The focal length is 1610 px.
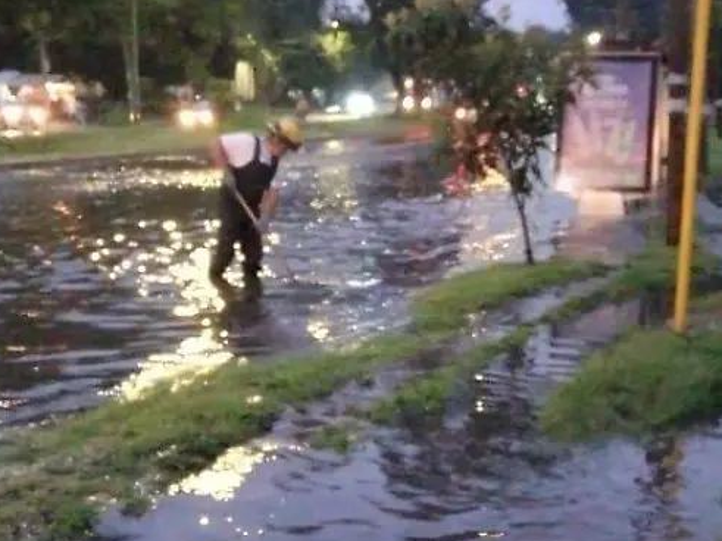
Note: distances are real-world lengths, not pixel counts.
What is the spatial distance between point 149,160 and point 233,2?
2357 cm

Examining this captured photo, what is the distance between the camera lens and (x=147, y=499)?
6.54 m

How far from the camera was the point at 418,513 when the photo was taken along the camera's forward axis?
6.44m

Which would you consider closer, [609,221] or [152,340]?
[152,340]

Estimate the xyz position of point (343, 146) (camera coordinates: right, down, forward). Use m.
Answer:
(-0.50, -3.55, 46.14)

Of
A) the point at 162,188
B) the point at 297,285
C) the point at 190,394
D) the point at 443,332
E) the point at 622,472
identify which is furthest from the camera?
the point at 162,188

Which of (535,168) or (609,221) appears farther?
(609,221)

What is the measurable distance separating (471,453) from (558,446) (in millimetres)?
418

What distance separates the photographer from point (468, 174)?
1449cm

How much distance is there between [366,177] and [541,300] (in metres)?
18.2

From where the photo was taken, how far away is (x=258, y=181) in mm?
12990

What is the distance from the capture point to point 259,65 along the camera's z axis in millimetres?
78947

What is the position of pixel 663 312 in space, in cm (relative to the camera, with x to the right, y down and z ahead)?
(220, 30, 1163)

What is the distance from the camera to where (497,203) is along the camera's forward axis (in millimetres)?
23402

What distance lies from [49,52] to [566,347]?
67.9 metres

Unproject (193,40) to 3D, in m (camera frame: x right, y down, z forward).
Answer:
(-6.36, -8.74, 61.67)

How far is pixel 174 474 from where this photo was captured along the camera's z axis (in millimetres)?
6933

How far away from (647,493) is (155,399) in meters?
2.88

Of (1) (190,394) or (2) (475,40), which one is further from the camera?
(2) (475,40)

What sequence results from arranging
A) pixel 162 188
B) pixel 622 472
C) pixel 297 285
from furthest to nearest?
pixel 162 188, pixel 297 285, pixel 622 472

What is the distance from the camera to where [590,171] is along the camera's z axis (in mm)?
18557

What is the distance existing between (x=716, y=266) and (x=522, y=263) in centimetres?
171

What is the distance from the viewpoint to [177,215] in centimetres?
2076
